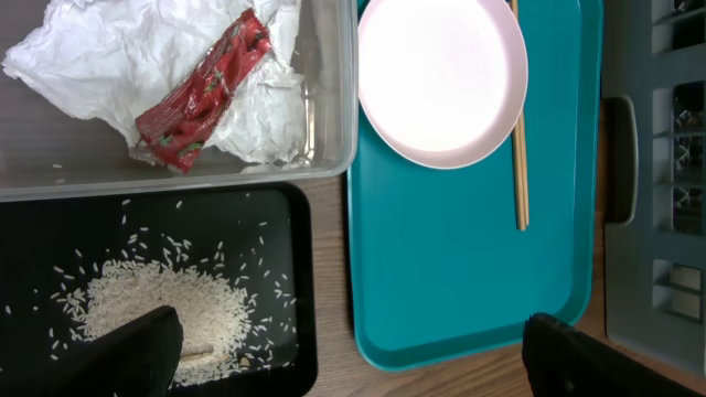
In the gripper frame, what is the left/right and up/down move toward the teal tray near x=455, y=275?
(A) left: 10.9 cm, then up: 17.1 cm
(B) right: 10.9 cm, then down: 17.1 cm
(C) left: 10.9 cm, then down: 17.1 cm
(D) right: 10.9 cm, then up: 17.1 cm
(B) right: 10.9 cm, then down: 17.1 cm

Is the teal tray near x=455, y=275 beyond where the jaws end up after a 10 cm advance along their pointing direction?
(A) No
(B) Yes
(B) Yes

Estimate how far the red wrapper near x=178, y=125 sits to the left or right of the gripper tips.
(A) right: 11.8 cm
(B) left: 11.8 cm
(B) left: 11.8 cm

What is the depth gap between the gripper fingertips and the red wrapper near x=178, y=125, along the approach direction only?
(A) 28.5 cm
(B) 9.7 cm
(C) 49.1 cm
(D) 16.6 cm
(D) 16.6 cm

